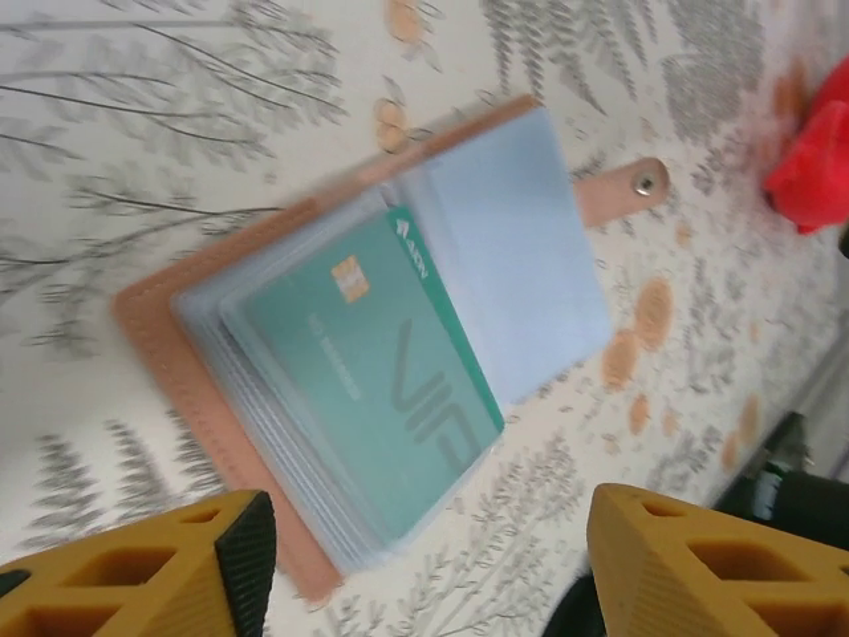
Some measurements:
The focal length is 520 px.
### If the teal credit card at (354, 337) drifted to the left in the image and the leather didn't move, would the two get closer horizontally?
no

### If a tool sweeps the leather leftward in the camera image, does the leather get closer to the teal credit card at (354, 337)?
yes

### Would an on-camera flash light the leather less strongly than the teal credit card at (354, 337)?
yes

